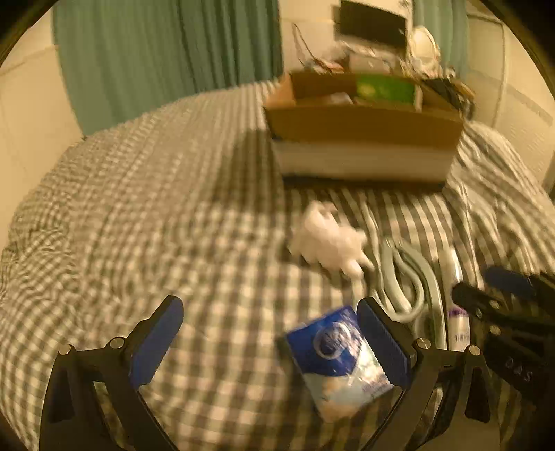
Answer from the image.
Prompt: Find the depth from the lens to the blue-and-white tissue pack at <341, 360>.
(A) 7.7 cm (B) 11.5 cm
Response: (B)

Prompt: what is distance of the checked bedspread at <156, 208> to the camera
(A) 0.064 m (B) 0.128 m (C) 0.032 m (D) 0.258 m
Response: (D)

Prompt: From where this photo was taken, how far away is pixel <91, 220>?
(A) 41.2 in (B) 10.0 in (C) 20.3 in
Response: (B)

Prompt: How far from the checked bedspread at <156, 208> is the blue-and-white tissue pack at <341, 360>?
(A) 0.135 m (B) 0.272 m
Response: (B)

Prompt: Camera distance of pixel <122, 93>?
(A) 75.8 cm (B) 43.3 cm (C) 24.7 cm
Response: (A)

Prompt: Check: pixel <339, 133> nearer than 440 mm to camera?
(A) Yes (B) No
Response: (A)

